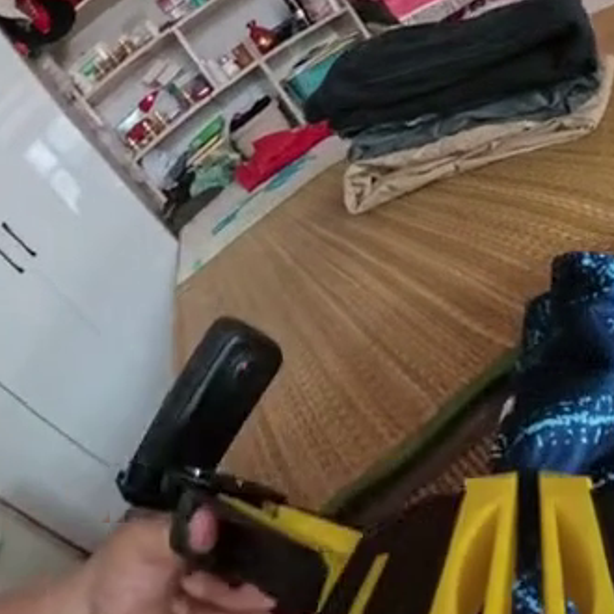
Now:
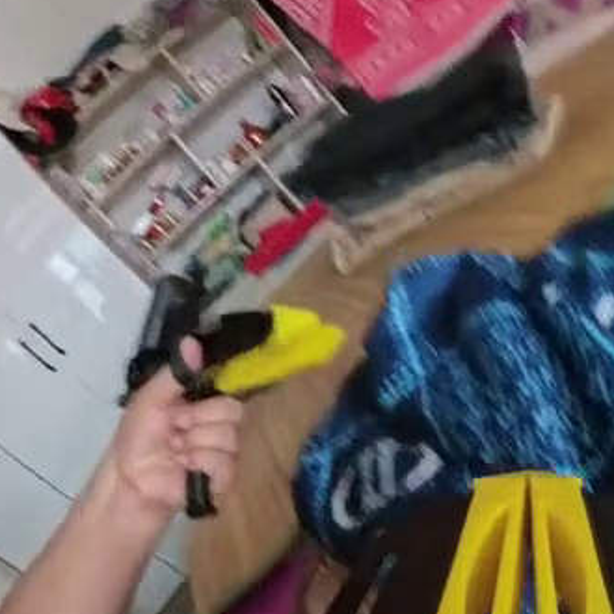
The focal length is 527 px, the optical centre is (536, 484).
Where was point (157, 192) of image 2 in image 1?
[150, 89]
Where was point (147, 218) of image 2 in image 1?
[136, 115]
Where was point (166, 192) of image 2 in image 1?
[160, 89]
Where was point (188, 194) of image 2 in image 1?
[183, 93]
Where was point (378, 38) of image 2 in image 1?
out of view
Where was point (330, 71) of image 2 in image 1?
out of view
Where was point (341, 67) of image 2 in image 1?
out of view
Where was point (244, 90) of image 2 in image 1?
out of view
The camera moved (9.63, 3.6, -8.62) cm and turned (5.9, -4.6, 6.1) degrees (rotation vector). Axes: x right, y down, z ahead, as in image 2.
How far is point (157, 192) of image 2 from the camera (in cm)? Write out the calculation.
Same point in image 1: (150, 89)
Lens distortion: too large to triangulate
Depth by eye ≈ 204.6 cm
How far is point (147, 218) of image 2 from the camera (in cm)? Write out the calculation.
Same point in image 1: (136, 115)
Lens distortion: too large to triangulate
Depth by eye ≈ 206.6 cm
